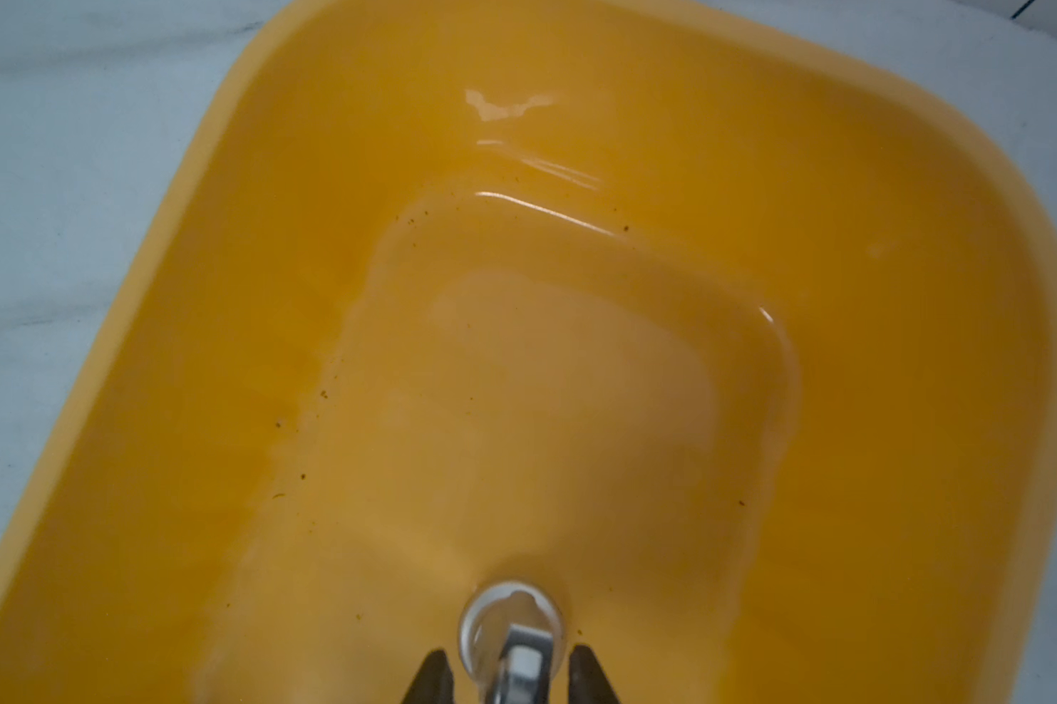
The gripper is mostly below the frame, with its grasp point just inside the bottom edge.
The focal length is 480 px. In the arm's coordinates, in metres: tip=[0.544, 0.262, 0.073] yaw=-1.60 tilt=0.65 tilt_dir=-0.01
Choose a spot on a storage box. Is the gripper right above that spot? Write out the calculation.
Storage box: at (285, 199)
Spot straight below the gripper: (508, 677)
Offset right in the picture ≈ -0.054 m
Offset up in the picture ≈ 0.097 m
Picture right, in the arm's axes = (cos(yaw), sin(yaw)) = (cos(-1.60), sin(-1.60)) = (-0.029, -1.000)
Picture up, in the arm's axes = (-sin(yaw), cos(yaw)) = (1.000, -0.029)
Move = offset right × picture right + offset up × picture up = -0.054 × (-0.029, -1.000) + 0.097 × (1.000, -0.029) = (0.099, 0.051) m
Target = tip + move = (0.544, 0.262) + (0.099, 0.051) = (0.643, 0.313) m
Distance to move = √(0.099² + 0.051²) = 0.111 m
Lined up (within 0.02 m)? 0.111 ≥ 0.02, so no
